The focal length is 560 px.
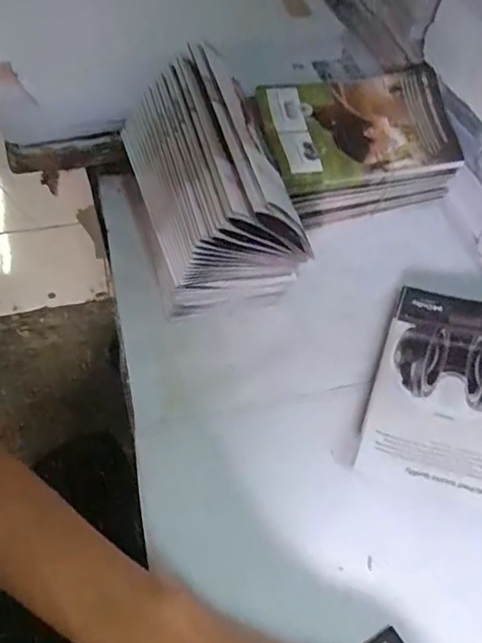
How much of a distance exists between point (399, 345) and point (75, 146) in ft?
1.189

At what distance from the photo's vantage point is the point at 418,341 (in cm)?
44.5

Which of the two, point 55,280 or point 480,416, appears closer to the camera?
point 480,416

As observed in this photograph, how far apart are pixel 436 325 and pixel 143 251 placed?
27.7 cm

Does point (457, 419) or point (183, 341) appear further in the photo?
point (183, 341)

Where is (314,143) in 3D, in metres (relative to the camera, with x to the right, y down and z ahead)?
(0.063, -0.154, 0.494)

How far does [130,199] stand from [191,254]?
18.5 centimetres

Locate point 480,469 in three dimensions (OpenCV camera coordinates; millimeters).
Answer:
(160, 99, 374)

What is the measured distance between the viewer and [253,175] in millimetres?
374

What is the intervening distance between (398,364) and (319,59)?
352 millimetres

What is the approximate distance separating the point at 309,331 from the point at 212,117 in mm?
186

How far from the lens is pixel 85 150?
0.562 meters

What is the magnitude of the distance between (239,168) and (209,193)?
2.7 centimetres

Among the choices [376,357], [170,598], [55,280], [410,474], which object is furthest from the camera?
[55,280]

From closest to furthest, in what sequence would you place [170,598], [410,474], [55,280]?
[170,598] → [410,474] → [55,280]

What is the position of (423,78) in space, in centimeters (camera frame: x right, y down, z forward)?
(16.9, -22.5, 53.4)

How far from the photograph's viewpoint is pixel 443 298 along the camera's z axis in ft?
1.552

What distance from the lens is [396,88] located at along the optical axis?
52.8 cm

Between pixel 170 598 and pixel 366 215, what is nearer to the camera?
pixel 170 598

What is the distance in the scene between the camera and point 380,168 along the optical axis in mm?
501

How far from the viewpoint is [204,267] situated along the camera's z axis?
1.364ft

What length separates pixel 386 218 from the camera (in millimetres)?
542

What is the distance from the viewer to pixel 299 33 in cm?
59.9
